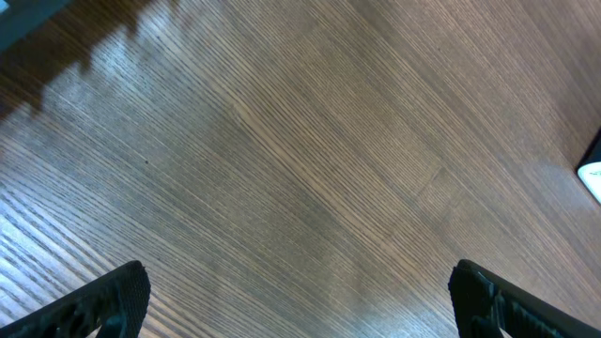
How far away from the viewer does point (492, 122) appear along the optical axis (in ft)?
0.95

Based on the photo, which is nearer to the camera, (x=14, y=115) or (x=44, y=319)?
(x=44, y=319)

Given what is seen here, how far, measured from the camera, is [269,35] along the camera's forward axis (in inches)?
8.84

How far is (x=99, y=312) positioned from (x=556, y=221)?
402mm

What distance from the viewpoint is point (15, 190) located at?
0.585ft

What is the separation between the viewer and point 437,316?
0.27m

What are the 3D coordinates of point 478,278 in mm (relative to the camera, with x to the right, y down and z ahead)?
(48, 29, 82)

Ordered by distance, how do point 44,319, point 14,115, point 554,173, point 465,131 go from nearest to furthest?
point 44,319, point 14,115, point 465,131, point 554,173

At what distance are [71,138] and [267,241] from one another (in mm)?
143

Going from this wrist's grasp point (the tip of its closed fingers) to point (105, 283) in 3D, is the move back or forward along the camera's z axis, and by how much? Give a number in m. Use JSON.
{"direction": "back", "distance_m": 0.018}

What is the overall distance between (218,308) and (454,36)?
0.30 m

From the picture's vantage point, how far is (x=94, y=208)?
0.626 ft

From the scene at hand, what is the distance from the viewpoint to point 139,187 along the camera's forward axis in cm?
19.9

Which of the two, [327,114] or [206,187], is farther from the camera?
[327,114]

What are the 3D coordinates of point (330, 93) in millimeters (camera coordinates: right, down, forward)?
(22, -60, 239)

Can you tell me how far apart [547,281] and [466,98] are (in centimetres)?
21.3

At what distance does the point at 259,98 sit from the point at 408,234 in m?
0.17

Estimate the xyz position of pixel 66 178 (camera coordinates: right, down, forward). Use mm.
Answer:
(-145, 6, 186)

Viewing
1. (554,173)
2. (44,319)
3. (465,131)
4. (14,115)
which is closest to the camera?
(44,319)

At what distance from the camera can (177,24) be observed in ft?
0.67

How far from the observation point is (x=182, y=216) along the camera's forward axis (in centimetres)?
20.7

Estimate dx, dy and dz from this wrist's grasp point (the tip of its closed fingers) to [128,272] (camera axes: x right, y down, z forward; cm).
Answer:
(-4.8, -0.5, -1.0)

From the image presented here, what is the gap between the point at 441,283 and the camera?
274 mm

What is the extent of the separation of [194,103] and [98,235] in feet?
0.34

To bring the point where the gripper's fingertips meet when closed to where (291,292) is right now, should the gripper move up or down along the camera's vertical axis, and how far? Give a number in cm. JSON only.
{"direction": "down", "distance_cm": 5.9}

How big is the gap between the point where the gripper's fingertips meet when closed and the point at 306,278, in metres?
0.15
